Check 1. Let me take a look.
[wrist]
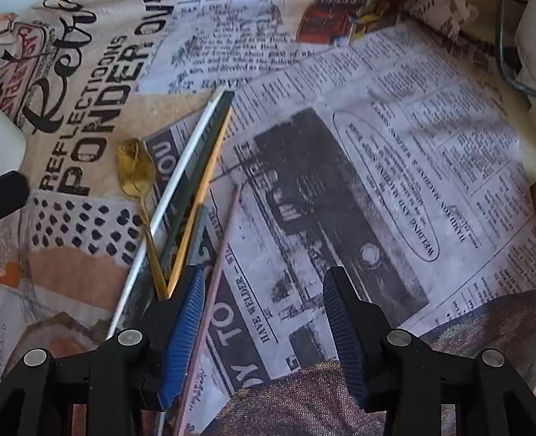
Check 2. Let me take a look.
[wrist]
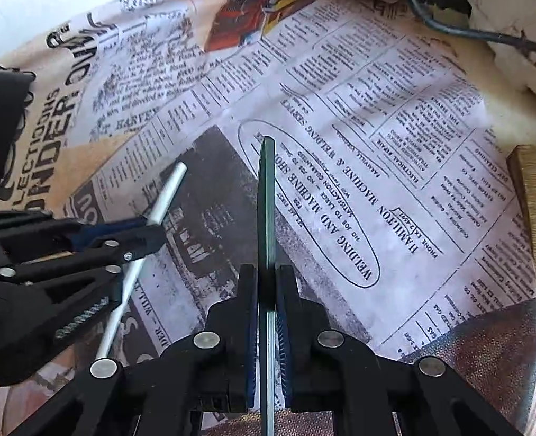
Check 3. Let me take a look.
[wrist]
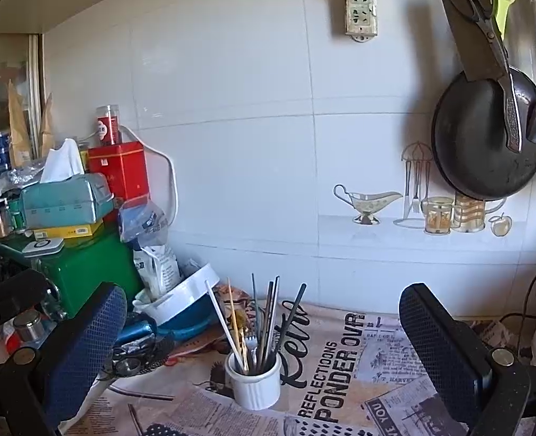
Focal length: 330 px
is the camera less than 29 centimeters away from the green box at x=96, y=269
no
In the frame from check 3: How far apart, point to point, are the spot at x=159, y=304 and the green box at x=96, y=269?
15.3 centimeters
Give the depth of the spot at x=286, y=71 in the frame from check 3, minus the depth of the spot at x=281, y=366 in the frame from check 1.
38.8 centimeters
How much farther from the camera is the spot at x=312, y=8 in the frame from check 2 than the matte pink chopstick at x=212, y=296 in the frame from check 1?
3.8 centimeters
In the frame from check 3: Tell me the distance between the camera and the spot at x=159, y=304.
60.1 centimeters
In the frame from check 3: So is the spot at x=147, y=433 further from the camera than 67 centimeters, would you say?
no
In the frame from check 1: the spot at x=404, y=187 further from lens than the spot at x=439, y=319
yes
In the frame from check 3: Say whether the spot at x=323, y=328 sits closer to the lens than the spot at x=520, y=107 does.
no
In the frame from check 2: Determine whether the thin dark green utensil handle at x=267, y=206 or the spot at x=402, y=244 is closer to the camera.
the thin dark green utensil handle at x=267, y=206
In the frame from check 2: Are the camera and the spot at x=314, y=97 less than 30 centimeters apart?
yes
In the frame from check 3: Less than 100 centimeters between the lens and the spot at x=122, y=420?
yes
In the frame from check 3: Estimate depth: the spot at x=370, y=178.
58.7 centimeters
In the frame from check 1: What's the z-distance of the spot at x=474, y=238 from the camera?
19.7 centimeters
